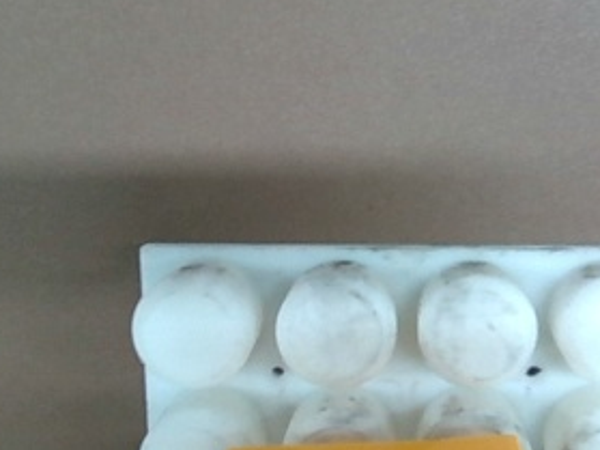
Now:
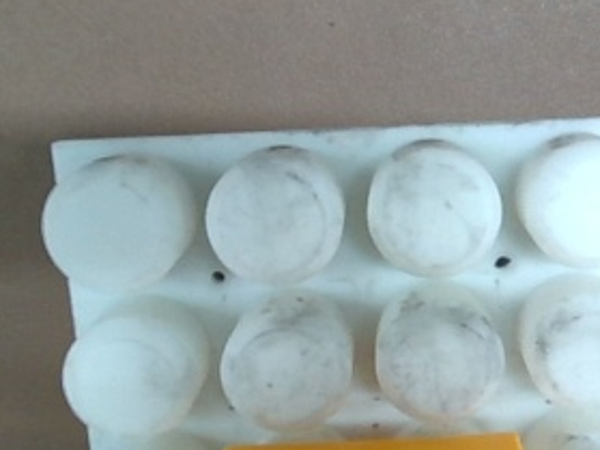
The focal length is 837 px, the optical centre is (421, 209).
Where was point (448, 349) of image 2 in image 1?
out of view
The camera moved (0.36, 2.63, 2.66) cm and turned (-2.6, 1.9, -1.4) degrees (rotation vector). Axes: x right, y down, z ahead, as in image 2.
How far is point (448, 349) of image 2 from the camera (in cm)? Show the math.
Match in image 1: out of view, so can't triangulate
Estimated depth ≈ 16.7 cm
